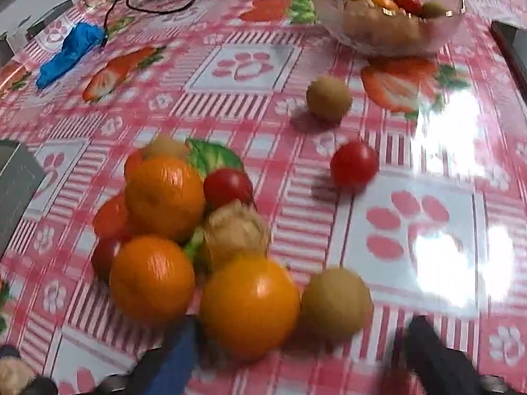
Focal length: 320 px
In this image, which is closer: the small brown fruit near x=327, y=95 or the bigger mandarin near x=249, y=308? Reply in plain English. The bigger mandarin is nearer the lens.
Could you tell me the width of the red tomato near x=356, y=163? Reply in plain English. roughly 0.8 inches
Estimate depth: the red tomato near x=356, y=163. Reply in plain English. 5.5 inches, roughly.
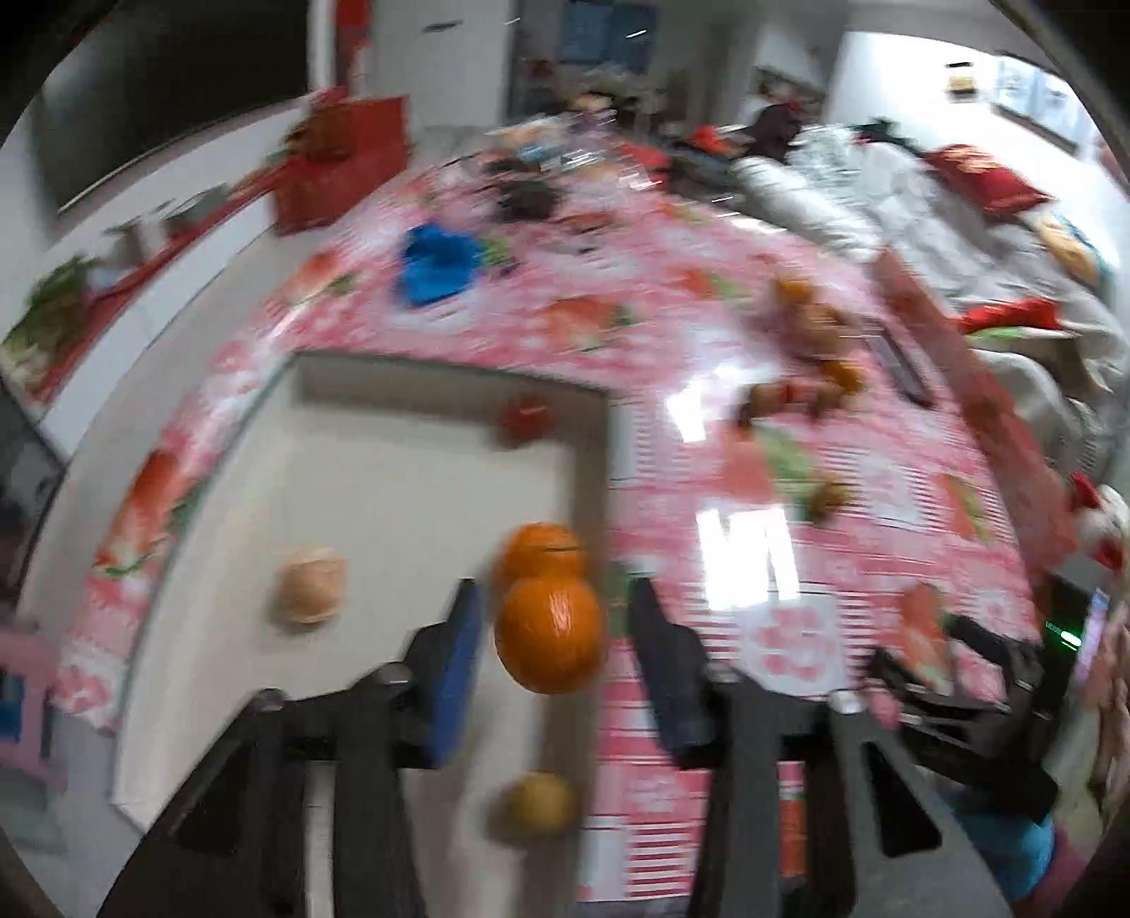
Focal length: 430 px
Could you tell me the width of the small red tomato near x=523, y=422? Reply in plain English. roughly 1.2 inches
Estimate depth: the white tray near x=378, y=460. Reply in plain English. 9.2 inches, roughly.
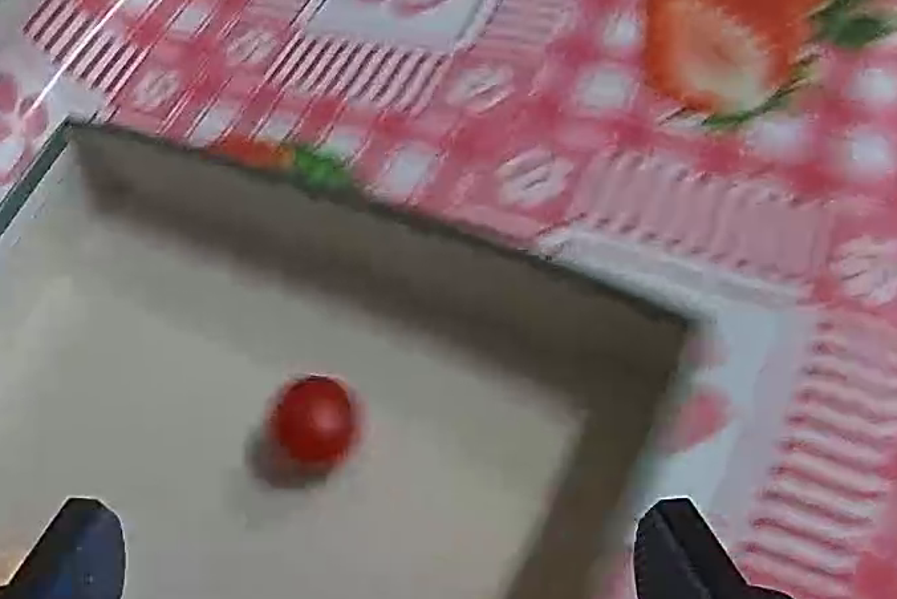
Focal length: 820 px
Could you tell me the width of the red cherry tomato near x=313, y=424? Reply in plain English. roughly 0.8 inches
Estimate depth: the red cherry tomato near x=313, y=424. Reply in plain English. 7.5 inches, roughly.
